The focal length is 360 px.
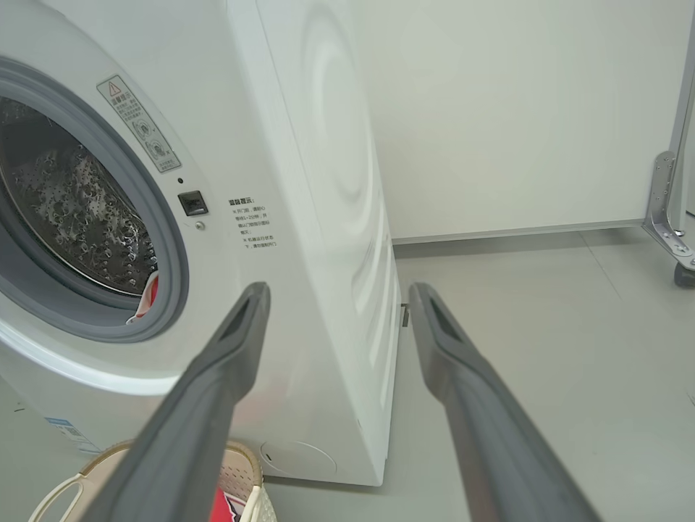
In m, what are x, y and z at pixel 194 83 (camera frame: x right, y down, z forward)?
(-0.103, -0.119, 0.239)

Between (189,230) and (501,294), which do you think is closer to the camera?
(189,230)

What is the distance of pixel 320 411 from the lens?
0.40m

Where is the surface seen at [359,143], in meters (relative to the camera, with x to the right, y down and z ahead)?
(0.015, -0.178, 0.556)

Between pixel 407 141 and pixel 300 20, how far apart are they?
0.53 meters

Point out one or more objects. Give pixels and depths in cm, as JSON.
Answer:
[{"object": "pale wall panel", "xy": [514, 109], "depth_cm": 77.5}, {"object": "caster", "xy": [684, 274], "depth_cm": 71.1}]

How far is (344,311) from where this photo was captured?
1.261 ft

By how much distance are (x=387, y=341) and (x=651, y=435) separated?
1.305 feet

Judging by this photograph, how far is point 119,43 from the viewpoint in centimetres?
23.4

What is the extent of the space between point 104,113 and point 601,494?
68.2 cm

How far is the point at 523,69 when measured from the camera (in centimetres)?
73.8

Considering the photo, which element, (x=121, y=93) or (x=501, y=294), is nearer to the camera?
(x=121, y=93)

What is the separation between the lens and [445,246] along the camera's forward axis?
1061 mm

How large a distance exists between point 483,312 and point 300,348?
0.56 m

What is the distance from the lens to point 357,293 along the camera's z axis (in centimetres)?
45.3

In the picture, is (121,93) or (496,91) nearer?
(121,93)

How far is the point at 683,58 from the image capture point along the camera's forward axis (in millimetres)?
683

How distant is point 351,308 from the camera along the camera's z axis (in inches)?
16.35
